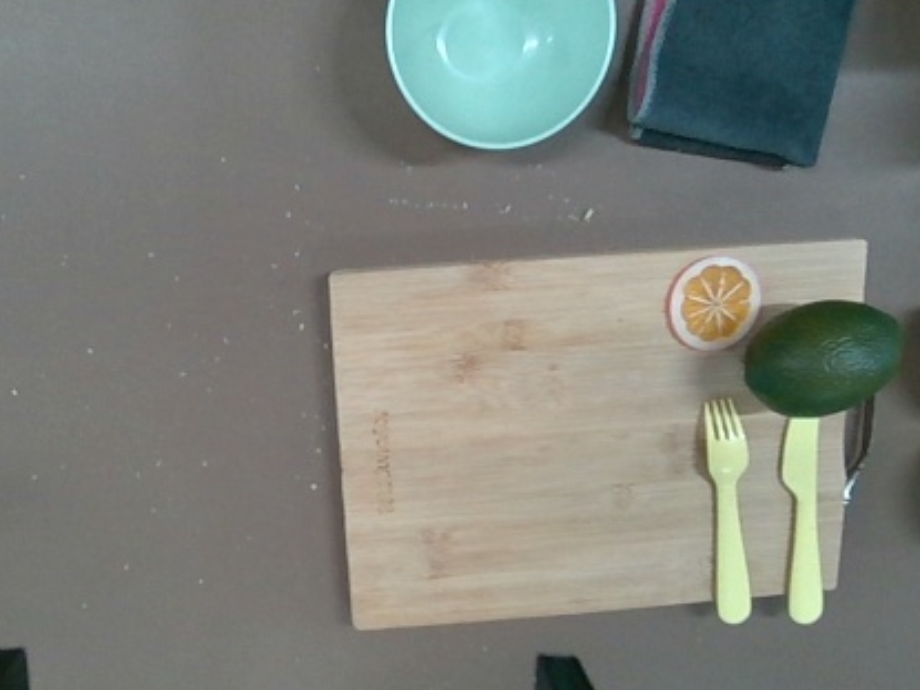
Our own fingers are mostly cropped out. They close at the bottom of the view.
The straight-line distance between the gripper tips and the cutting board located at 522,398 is 15.2 in.
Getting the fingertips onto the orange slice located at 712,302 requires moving 9.2 in right, 2.2 in up and 14.1 in forward.
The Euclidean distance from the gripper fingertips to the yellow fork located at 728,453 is 17.4 in.
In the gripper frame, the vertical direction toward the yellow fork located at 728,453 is down.
